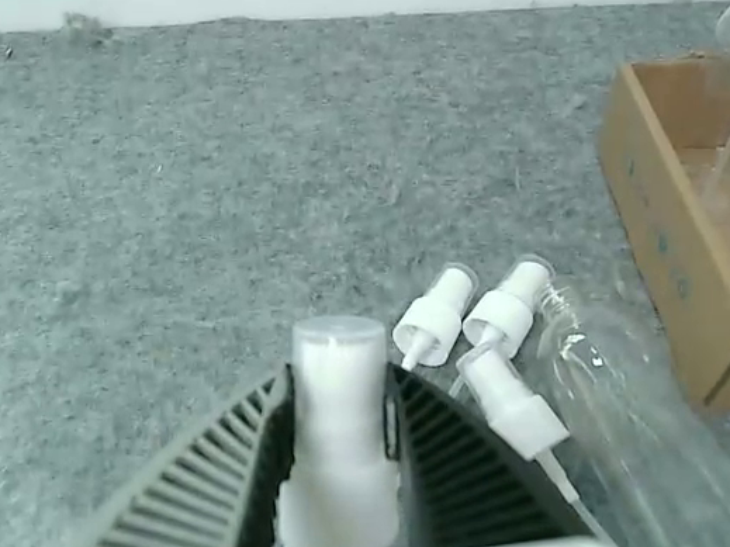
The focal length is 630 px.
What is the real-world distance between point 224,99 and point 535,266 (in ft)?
0.721

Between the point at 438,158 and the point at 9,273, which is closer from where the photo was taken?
the point at 9,273

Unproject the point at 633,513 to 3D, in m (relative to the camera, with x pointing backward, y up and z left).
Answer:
(-0.211, -0.081, -0.090)

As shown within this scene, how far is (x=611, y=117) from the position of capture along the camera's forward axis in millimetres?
308

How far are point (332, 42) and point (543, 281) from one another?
0.796ft

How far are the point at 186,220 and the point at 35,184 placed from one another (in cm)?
9.1

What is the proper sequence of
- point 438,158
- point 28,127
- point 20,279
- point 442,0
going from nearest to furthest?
point 20,279 → point 438,158 → point 28,127 → point 442,0

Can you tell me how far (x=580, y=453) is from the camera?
0.226 m

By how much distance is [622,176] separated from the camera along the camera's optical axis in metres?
0.299

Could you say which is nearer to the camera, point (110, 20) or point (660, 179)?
point (660, 179)

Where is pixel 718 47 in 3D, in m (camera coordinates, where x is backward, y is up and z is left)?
(-0.257, 0.092, -0.144)

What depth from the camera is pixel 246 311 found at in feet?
0.904

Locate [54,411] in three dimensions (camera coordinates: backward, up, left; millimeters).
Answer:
(-247, -53, 120)

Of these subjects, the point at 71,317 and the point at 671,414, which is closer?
the point at 671,414

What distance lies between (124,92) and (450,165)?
209mm

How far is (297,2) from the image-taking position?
44.5 cm

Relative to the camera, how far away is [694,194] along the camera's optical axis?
24.0 centimetres

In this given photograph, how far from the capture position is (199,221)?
314 millimetres

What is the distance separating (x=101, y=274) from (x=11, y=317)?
1.59 inches

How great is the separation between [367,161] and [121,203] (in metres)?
0.129

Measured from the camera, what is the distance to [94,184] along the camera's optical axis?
1.108 feet

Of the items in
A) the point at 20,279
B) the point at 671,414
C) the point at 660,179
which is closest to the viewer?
the point at 671,414

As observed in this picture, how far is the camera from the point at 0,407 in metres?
0.250
